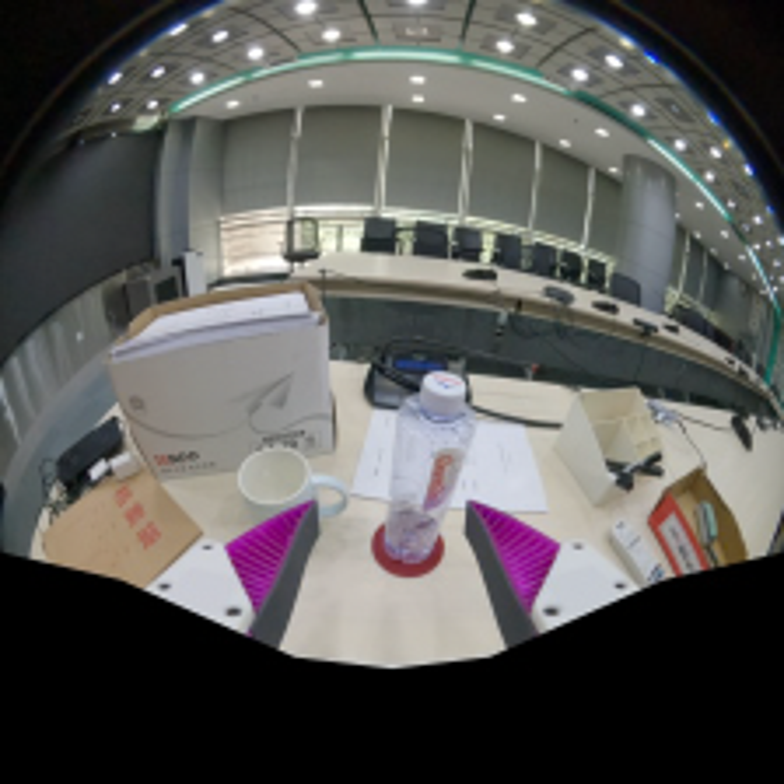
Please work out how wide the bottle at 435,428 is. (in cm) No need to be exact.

5 cm

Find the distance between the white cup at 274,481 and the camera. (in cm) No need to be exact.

35 cm

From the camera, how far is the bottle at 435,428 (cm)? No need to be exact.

21 cm

